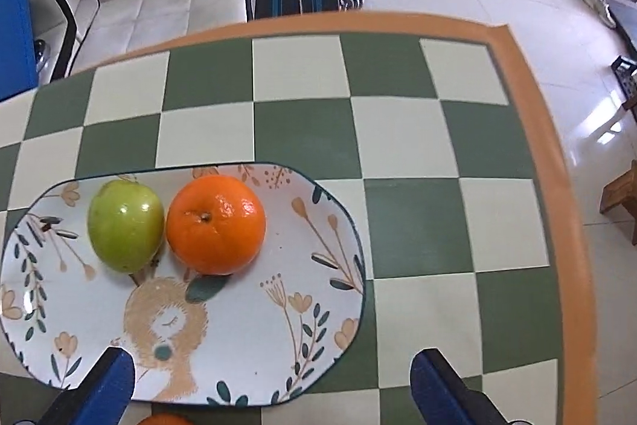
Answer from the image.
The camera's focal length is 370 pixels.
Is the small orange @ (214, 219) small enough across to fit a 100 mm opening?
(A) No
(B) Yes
(B)
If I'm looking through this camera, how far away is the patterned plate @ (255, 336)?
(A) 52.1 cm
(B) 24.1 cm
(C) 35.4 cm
(B)
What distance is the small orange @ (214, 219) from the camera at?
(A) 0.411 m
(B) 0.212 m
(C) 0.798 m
(B)
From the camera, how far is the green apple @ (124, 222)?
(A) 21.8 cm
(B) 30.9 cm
(A)
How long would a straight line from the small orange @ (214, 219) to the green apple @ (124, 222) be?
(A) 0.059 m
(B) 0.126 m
(A)
